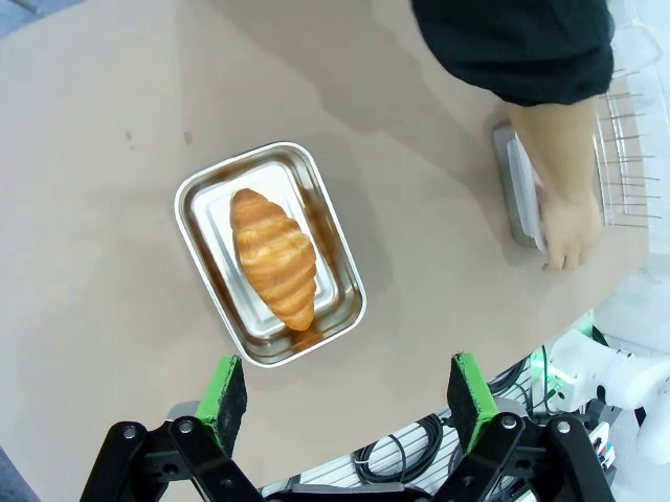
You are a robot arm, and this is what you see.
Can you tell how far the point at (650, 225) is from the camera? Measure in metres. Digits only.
0.626
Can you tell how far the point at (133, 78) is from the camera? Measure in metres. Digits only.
0.303
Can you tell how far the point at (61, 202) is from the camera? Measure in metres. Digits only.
0.296
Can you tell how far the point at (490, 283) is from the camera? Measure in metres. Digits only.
0.473
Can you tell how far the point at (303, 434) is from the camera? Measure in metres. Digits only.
0.413
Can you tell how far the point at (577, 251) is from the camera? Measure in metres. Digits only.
0.383
